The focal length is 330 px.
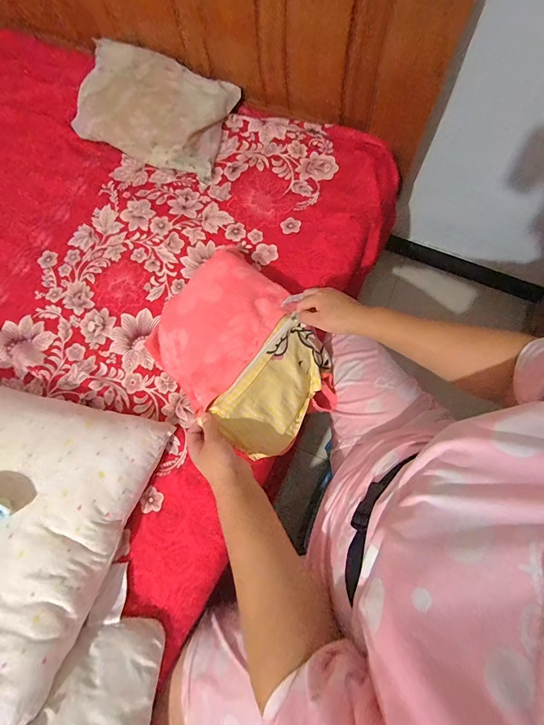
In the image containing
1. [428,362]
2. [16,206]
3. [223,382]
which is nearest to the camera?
[428,362]

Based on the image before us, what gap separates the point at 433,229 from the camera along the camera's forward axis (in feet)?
3.371

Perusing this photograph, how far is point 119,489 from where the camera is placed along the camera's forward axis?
0.563 metres

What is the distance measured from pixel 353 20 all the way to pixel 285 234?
0.412 metres

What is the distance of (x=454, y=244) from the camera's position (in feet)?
3.383

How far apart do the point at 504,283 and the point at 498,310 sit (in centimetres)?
9.7

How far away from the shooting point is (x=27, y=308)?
0.719 m

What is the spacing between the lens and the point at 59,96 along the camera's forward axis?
82.8 cm

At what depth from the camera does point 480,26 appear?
1.684 feet

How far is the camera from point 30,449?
56.2cm

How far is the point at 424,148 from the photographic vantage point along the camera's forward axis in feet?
2.724

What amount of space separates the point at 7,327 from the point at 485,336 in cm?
84.9

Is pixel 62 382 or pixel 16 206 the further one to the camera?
pixel 16 206

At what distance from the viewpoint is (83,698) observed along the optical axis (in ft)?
1.629

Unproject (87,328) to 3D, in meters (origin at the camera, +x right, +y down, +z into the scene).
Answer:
(-0.368, -0.076, 0.703)

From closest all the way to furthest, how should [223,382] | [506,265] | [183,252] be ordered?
[223,382]
[183,252]
[506,265]

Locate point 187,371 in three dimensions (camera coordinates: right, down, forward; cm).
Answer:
(-13.9, 1.0, 58.0)

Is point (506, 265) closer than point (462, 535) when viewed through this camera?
No

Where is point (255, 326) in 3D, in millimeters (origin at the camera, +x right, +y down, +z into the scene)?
(-25, -66, 572)

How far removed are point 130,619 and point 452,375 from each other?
60.6 cm

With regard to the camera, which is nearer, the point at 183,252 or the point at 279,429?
the point at 279,429

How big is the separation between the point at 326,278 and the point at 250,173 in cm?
31.3

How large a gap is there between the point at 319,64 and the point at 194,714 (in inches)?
44.92
